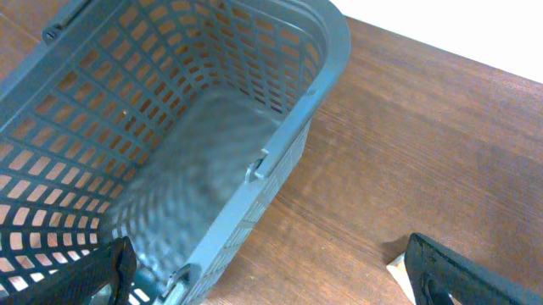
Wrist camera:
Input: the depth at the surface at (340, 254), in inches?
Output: 17.4in
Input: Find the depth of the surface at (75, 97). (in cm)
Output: 34.2cm
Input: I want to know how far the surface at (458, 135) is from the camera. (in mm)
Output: 476mm
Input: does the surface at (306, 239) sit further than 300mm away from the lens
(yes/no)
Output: Yes
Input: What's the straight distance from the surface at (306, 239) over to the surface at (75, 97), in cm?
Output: 38.9cm
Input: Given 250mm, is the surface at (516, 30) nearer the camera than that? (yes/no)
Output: No
